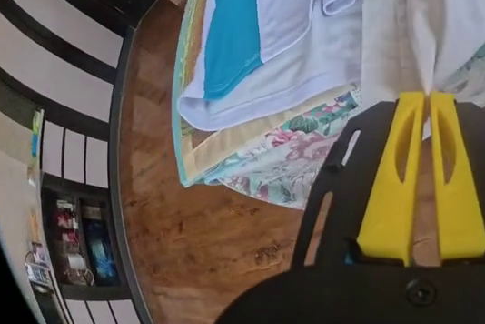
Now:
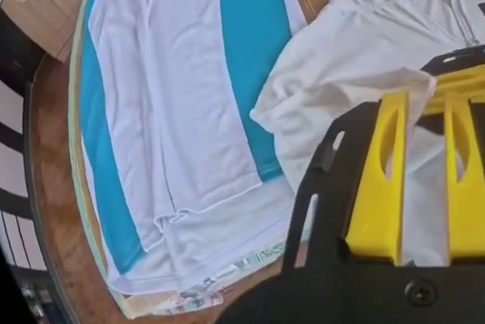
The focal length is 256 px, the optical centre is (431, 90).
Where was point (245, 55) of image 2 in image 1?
out of view
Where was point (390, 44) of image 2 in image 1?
out of view
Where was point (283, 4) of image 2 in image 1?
out of view
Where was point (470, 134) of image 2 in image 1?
moved
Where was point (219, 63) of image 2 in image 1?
out of view
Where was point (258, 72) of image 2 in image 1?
out of view
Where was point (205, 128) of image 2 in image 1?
out of view
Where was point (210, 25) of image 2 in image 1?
out of view
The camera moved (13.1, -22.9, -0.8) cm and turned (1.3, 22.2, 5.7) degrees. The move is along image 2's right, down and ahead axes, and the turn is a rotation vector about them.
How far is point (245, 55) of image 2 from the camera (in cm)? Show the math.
Match in image 1: out of view, so can't triangulate
Depth ≈ 30.0 cm
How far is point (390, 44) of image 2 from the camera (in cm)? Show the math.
Match in image 1: out of view, so can't triangulate
Depth ≈ 34.3 cm
